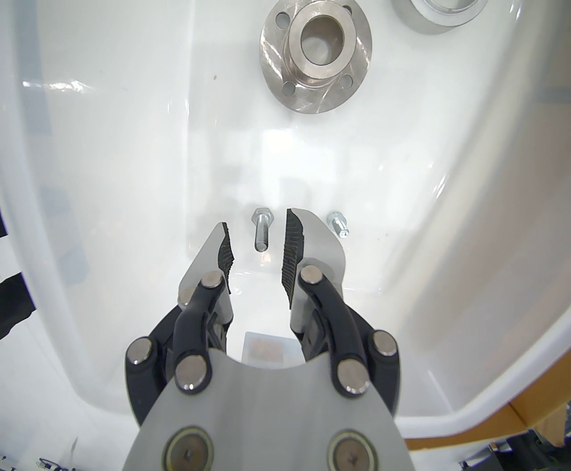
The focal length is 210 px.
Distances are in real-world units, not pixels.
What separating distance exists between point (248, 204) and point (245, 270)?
0.057 metres

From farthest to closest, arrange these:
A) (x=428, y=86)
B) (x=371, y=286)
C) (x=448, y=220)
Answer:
(x=371, y=286) → (x=448, y=220) → (x=428, y=86)

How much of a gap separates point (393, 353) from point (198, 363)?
0.059 meters

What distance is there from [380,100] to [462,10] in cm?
5.5

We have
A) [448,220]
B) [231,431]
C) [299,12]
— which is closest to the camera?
[231,431]

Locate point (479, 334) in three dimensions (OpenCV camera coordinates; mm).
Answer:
(110, 57, 107)

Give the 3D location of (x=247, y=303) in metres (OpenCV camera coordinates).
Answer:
(-0.025, 0.068, 0.192)

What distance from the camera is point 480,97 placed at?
116 millimetres

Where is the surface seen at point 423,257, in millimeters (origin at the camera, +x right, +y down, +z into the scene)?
(117, 24, 166)

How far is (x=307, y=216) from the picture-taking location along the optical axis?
0.375 ft

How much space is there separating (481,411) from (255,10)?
0.761 feet

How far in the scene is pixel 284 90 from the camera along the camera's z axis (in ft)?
0.365

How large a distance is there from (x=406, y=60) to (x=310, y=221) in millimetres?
103

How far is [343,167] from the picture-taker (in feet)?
0.449

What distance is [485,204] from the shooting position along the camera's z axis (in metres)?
0.137

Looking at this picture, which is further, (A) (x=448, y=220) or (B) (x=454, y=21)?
(A) (x=448, y=220)

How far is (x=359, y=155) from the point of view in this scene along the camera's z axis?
133mm

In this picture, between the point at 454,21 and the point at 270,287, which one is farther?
the point at 270,287

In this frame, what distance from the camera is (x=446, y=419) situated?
0.344 ft

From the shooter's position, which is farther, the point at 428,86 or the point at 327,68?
the point at 428,86

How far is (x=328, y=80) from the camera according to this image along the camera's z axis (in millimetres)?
100

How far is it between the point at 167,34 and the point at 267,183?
94 millimetres

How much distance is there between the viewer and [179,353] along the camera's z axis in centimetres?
6.2
